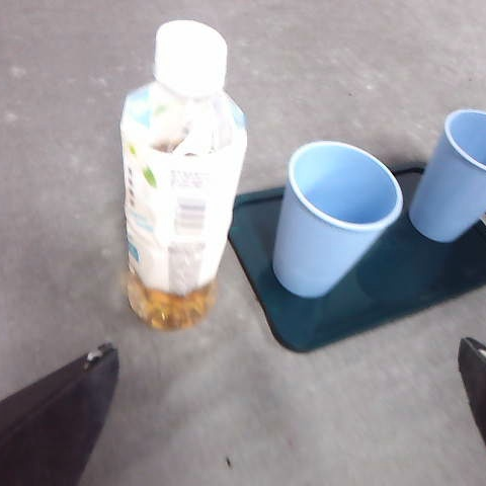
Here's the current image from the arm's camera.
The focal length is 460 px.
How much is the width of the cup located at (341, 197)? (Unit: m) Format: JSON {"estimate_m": 0.074}
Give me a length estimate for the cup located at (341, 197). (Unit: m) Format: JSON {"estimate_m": 0.120}
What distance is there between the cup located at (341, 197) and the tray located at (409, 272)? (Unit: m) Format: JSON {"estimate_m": 0.113}
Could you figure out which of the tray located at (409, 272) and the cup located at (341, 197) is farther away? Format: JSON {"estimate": "tray"}
